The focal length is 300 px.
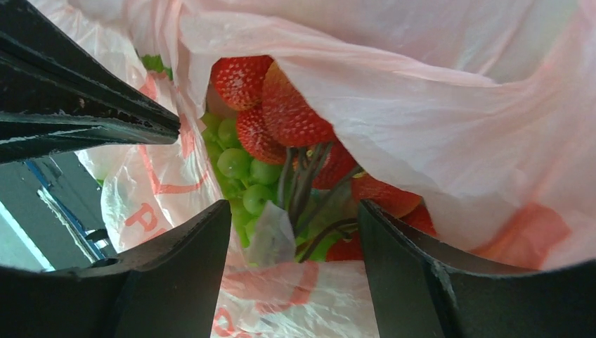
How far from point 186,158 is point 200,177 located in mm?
13

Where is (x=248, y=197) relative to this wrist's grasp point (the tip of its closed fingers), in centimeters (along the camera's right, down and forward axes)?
(-2.3, -0.3, 0.4)

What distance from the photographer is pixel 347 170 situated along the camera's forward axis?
138 millimetres

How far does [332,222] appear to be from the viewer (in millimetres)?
149

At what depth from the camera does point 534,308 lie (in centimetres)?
4.3

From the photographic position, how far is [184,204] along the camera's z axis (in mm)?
156

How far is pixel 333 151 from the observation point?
13.4 centimetres

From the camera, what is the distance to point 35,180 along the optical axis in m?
0.259

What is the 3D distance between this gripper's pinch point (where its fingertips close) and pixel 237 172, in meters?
0.034

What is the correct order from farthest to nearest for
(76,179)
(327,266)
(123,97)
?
(76,179) → (327,266) → (123,97)

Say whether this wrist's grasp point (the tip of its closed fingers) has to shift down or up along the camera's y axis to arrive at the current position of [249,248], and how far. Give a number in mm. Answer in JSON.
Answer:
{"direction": "down", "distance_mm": 21}

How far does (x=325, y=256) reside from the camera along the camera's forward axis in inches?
5.86

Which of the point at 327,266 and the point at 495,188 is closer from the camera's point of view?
the point at 495,188

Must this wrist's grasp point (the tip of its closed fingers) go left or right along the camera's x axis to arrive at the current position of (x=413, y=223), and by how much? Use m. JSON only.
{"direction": "right", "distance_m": 0.053}

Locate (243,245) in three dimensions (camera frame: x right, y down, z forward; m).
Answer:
(-0.026, 0.037, 0.149)

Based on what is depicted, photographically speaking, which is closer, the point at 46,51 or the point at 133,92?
the point at 46,51

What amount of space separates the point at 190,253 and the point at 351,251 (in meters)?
0.081

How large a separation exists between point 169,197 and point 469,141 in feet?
0.449

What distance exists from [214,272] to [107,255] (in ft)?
0.632

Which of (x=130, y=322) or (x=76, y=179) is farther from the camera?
(x=76, y=179)

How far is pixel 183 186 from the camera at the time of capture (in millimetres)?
157

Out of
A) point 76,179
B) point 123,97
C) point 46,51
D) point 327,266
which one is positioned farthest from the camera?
point 76,179

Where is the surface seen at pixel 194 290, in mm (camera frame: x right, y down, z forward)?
(-32, 38, 95)

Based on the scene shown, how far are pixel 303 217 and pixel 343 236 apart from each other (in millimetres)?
22

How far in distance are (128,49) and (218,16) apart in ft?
0.242

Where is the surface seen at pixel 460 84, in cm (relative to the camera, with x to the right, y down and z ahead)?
(4.9, -2.6, 9.1)

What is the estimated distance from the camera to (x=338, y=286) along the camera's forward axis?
13.4cm
